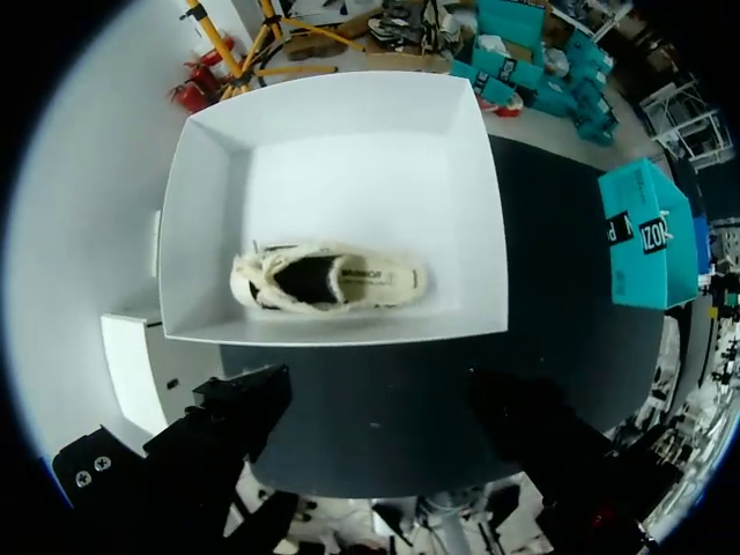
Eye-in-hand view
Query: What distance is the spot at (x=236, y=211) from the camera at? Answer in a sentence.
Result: Its depth is about 0.339 m.
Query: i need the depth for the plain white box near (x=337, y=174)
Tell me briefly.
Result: About 0.338 m.
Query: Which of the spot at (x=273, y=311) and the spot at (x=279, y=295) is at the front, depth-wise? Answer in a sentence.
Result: The spot at (x=279, y=295) is nearer.
